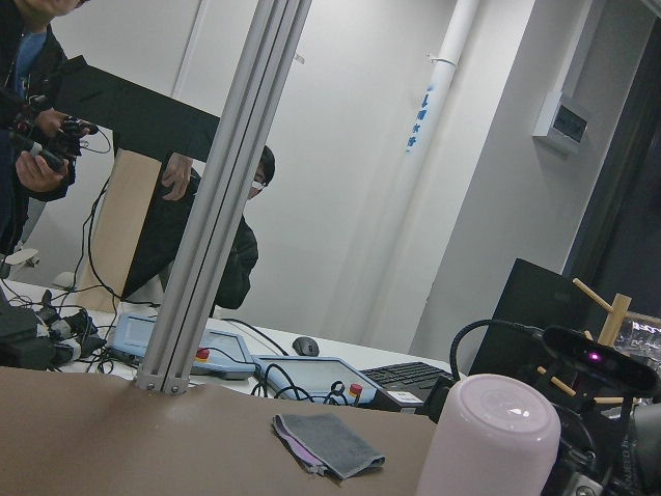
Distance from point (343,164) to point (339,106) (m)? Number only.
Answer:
0.32
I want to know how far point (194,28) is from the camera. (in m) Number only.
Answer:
2.37
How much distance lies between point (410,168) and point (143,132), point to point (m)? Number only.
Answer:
1.85
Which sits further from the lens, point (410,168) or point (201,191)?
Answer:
point (410,168)
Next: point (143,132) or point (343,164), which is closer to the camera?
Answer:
point (143,132)
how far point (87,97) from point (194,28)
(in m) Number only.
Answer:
1.49
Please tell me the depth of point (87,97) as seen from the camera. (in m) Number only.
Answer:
1.07
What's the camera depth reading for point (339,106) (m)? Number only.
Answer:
2.72
